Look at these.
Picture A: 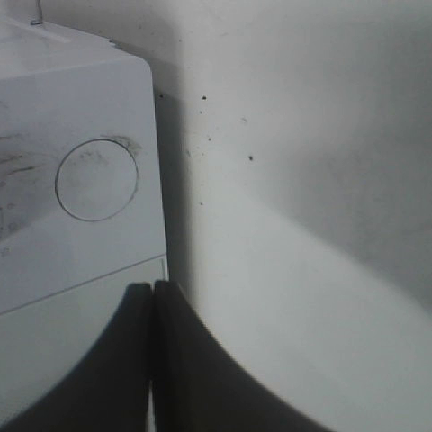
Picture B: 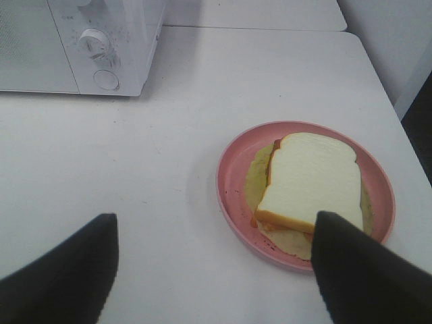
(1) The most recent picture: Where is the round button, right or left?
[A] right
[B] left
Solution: B
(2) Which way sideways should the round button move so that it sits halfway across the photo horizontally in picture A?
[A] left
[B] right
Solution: B
